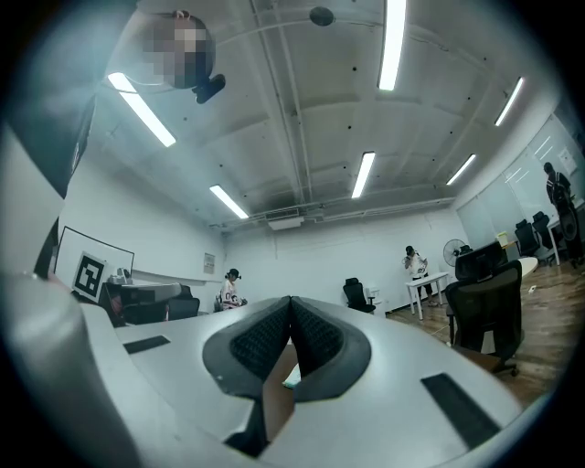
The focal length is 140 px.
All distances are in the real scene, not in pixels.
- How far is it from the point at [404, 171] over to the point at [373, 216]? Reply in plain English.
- The vector from the point at [404, 171] to the point at [373, 216] has a length of 5.7 feet.
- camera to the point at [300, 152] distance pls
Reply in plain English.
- The distance between the lens and the point at [300, 152] is 8.6 feet.
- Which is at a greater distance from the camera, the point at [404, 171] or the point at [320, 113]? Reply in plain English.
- Comparing the point at [404, 171] with the point at [320, 113], the object at greater depth is the point at [404, 171].
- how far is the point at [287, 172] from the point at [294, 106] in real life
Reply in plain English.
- The point at [294, 106] and the point at [287, 172] are 4.3 feet apart.
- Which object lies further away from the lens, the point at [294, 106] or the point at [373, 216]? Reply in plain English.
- Comparing the point at [373, 216] and the point at [294, 106], the more distant object is the point at [373, 216].
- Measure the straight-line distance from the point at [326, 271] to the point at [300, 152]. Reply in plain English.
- In the real scene, the point at [326, 271] and the point at [300, 152] are separated by 9.9 feet, point to point.
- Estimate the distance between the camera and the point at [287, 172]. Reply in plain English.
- The depth of the point at [287, 172] is 9.3 feet.
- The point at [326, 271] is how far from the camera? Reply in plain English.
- The range from the camera to the point at [326, 271] is 11.9 feet.
